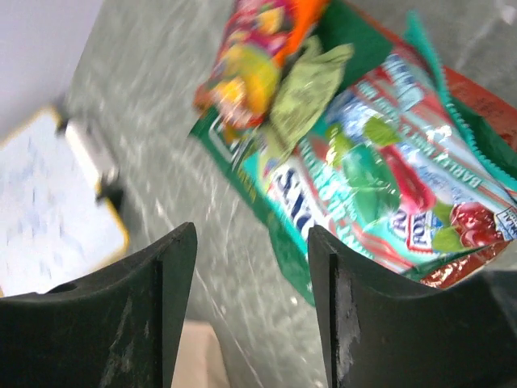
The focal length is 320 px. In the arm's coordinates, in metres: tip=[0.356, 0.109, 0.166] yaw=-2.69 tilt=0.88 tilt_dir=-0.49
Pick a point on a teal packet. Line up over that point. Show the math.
Teal packet: pixel (387, 194)
Going straight down, the gripper lands at: (330, 196)
Error right in the image ≈ 0.038 m
Error up in the image ≈ 0.007 m
Image right, in the arm's axes = (cos(yaw), sin(yaw)) = (cos(-2.69), sin(-2.69)) = (-0.900, -0.436)
Image up, in the arm's axes = (-sin(yaw), cos(yaw)) = (0.436, -0.900)
Move = error right × image right + error up × image up = 0.038 × (-0.900, -0.436) + 0.007 × (0.436, -0.900) = (-0.031, -0.023) m
Goal = tip + move = (0.356, 0.109) + (-0.031, -0.023) = (0.325, 0.086) m
Length of the move = √((-0.031)² + (-0.023)²) = 0.039 m
Lined up before moving (within 0.02 m)? 0.039 ≥ 0.02, so no
